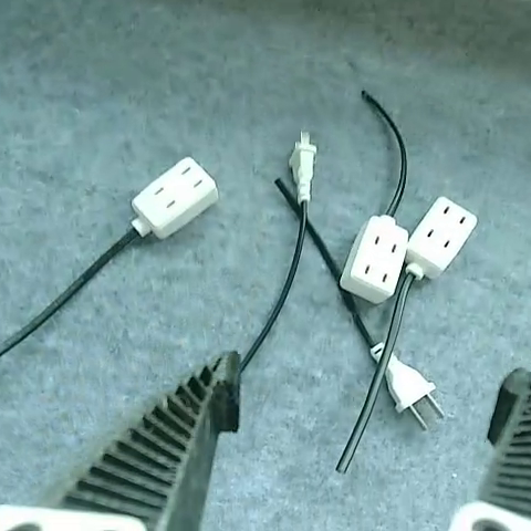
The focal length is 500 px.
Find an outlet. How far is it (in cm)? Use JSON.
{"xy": [447, 226], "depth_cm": 31.2}
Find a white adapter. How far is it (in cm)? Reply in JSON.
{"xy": [184, 190], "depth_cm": 30.9}
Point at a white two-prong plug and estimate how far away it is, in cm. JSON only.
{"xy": [410, 389], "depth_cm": 27.9}
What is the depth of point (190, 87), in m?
0.362
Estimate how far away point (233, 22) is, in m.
0.389
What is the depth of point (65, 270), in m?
0.302
